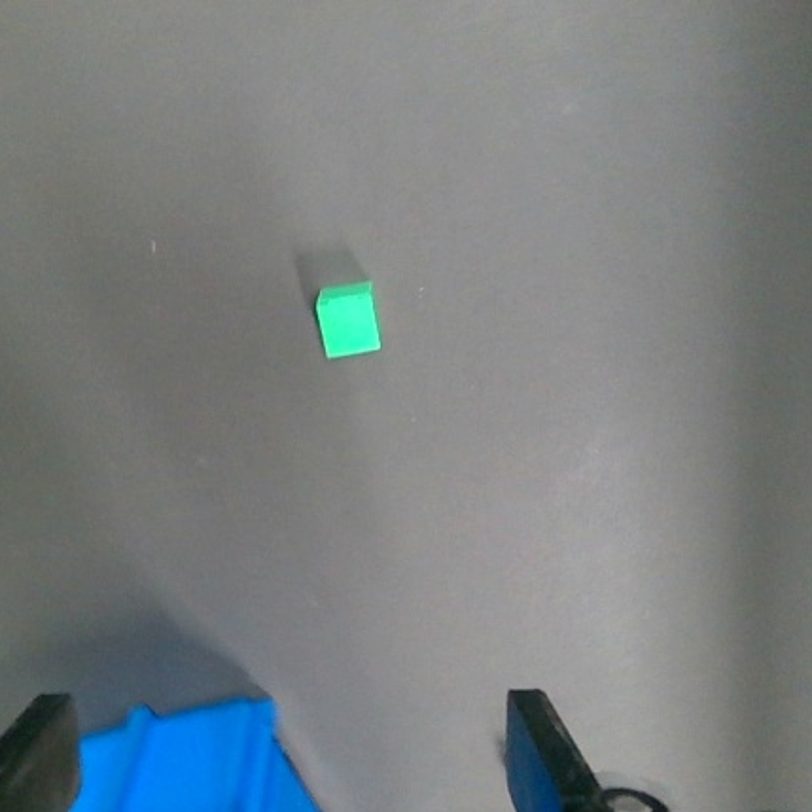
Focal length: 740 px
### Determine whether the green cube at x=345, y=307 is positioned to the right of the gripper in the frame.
yes

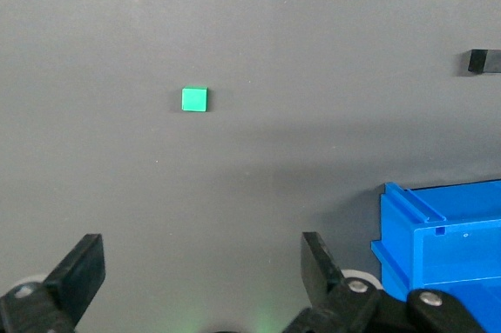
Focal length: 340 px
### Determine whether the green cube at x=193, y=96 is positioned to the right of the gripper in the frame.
no

